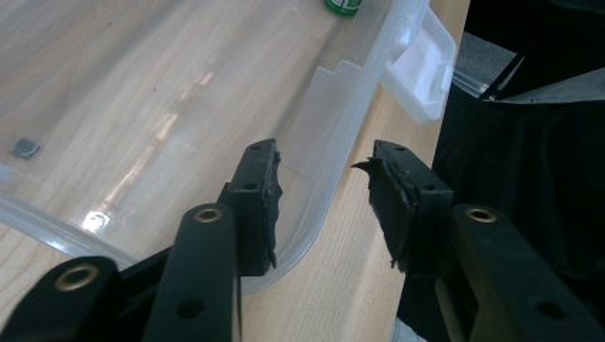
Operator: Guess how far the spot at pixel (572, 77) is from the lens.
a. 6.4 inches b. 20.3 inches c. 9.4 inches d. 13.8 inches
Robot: d
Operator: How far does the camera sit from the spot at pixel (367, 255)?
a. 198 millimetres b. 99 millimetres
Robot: a
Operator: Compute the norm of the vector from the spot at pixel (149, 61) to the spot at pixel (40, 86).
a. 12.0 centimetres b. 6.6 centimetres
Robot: b
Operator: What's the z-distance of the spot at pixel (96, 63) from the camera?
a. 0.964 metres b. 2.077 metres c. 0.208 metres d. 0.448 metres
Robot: c
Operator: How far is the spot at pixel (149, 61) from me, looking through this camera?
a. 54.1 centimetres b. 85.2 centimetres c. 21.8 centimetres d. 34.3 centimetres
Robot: c
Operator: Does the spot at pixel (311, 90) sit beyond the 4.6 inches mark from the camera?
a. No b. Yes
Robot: b
